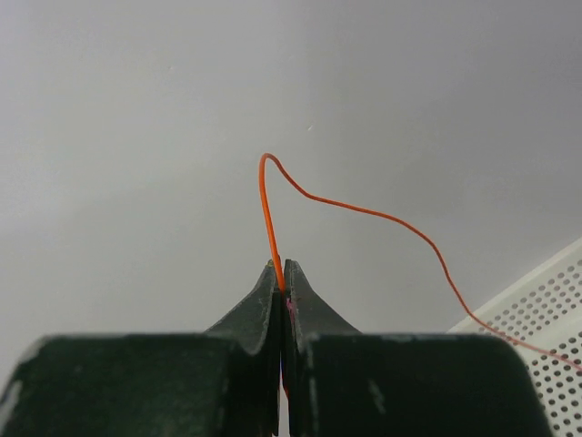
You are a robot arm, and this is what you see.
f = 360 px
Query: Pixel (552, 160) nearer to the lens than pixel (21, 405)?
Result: No
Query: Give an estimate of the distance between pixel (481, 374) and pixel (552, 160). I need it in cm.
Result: 38.0cm
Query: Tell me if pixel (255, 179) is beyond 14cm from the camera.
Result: Yes
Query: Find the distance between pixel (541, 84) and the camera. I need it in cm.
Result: 29.1cm
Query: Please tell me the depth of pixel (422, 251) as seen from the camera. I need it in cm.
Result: 37.3cm
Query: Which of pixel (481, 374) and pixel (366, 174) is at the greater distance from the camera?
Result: Pixel (366, 174)
